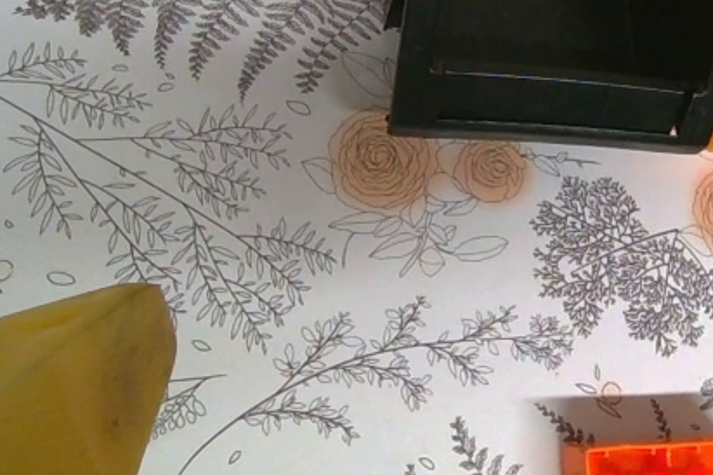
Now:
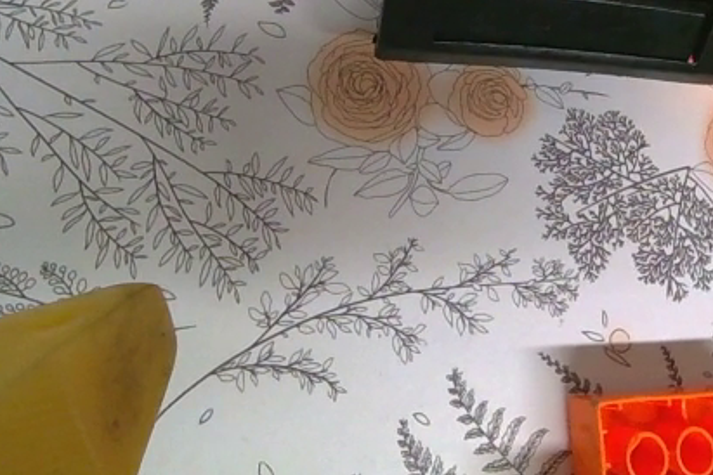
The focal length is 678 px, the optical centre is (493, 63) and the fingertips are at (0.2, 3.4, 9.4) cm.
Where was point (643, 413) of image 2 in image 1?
[632, 462]
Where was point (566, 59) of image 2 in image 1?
[558, 134]
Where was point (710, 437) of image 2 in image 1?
out of view
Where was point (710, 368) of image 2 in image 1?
[697, 420]
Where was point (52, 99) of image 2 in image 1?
[110, 172]
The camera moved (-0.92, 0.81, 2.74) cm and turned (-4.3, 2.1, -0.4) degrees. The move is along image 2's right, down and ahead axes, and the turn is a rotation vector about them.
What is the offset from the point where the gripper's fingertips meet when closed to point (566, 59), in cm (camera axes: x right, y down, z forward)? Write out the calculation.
Same point in image 1: (558, 134)
Lens distortion: small
Corrected for the turn = (558, 134) rotated by (4.3, -2.1, 0.4) degrees = (532, 83)
Parallax in x = 532 − 566 = -34 px
Pixels from centre = 532 − 493 = 39 px
Depth = (focal length × move right − pixels from centre × move ahead) ÷ parallax = (678 × (-0.92) − 39 × 2.74) ÷ (-34) = (-623.76 − 106.86) ÷ (-34) = -730.62 ÷ (-34) = 21.5 cm
Right of the camera = (x − centre x) × depth ÷ focal length = (566 − 493) × 21.5 ÷ 678 = 2.3 cm
Down from the camera = (y − centre y) × depth ÷ focal length = (59 − 63) × 21.5 ÷ 678 = -0.1 cm
Offset = (right, down, depth) − fingertips = (2.3, -0.1, 21.5) − (0.2, 3.4, 9.4) = (2.1, -3.5, 12.1) cm
Between the fingers? no
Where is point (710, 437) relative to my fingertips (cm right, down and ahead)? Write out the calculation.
Same point in image 1: out of view, so can't triangulate
Depth ≈ 19.6 cm
Right of the camera ≈ 6.3 cm
Down from the camera ≈ 11.0 cm
Offset = (right, down, depth) − fingertips = (6.3, 11.0, 19.6) − (0.2, 3.4, 9.4) = (6.1, 7.6, 10.2) cm
Between the fingers? no
